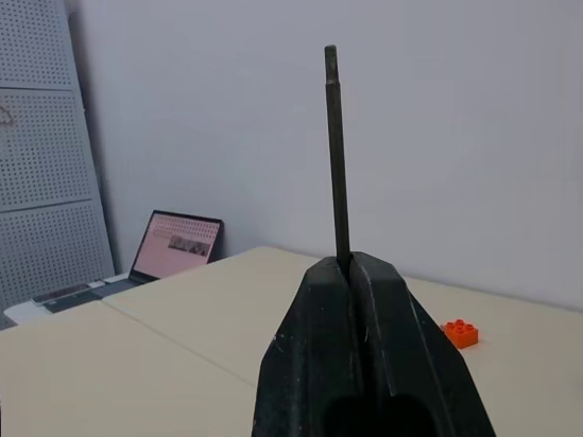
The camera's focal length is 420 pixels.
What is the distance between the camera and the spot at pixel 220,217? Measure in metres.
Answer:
1.092 m
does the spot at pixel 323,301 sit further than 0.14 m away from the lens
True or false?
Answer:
false
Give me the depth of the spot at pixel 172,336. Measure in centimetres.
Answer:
58.3 cm
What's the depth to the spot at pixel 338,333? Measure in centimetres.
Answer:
6.6 cm
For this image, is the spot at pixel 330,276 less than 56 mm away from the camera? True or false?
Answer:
false
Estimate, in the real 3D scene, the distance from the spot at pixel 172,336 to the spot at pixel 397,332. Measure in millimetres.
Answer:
568 mm
